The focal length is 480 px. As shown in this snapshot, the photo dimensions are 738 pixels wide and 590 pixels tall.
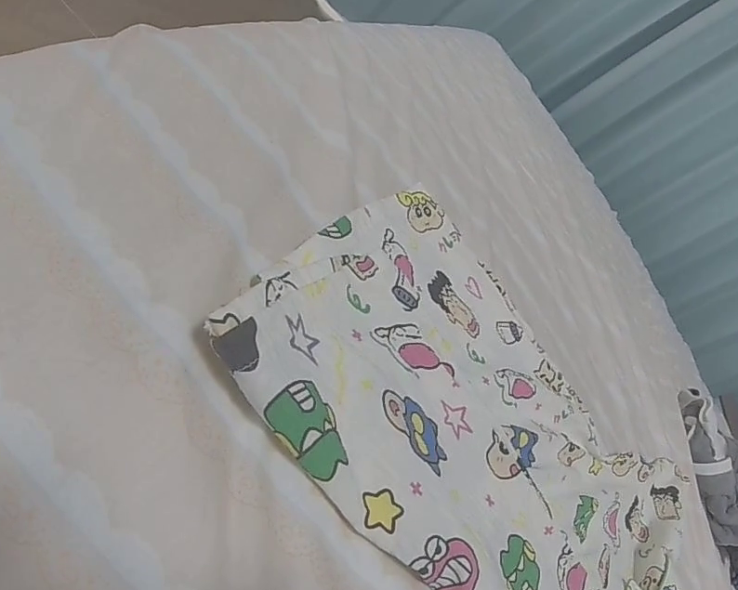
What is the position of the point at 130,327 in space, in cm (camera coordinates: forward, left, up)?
(19.2, 10.1, -1.1)

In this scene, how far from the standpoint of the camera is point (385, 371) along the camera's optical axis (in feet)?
0.890

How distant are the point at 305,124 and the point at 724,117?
1492 mm

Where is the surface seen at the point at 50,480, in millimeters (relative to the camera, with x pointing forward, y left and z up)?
(139, 111, -59)

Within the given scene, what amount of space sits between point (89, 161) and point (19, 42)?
805mm

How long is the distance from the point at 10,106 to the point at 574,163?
118.1 cm

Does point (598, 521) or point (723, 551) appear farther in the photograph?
point (723, 551)

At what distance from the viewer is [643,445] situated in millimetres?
591

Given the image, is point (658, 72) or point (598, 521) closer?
point (598, 521)

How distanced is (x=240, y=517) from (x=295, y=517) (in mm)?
27

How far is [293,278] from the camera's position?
0.262 m

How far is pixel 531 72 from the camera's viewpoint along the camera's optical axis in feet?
4.837

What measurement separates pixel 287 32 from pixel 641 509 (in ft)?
2.083

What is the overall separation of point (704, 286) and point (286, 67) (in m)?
1.664

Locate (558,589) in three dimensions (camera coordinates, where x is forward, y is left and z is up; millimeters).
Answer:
(284, -137, -204)

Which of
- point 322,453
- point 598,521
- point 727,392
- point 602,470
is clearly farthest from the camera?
point 727,392

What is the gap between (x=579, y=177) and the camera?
1104 mm

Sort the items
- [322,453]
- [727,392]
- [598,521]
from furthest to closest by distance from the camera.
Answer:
[727,392], [598,521], [322,453]

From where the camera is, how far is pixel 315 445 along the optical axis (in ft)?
0.687

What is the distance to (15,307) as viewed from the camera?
16.2cm

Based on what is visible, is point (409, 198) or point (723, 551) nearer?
point (409, 198)

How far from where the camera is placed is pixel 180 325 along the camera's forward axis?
209 mm

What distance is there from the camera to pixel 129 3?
0.981 metres
